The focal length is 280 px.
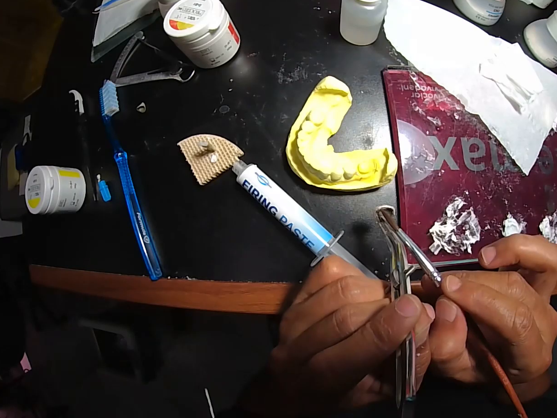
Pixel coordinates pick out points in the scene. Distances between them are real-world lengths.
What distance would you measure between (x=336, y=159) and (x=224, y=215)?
8.8cm

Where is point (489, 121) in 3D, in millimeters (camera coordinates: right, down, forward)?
(152, -69, 155)

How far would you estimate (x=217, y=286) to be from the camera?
201 millimetres

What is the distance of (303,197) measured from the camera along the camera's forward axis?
0.19 metres

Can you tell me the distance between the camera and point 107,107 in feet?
0.68

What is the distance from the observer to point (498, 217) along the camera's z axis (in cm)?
15.9

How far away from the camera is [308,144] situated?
0.581 ft

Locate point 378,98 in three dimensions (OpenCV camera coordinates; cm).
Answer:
(7.1, -8.2, 18.4)

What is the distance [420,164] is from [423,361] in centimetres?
12.6

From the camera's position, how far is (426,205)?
0.556 feet

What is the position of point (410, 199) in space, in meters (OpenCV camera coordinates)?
(0.088, -0.008, 0.172)

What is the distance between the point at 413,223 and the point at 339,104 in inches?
3.73

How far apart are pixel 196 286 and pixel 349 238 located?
0.391 ft

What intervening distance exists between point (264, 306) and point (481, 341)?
14.7cm

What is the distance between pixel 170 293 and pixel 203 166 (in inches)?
4.07

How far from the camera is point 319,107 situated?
181mm

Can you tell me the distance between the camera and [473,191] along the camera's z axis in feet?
0.53

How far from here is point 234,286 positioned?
0.20m
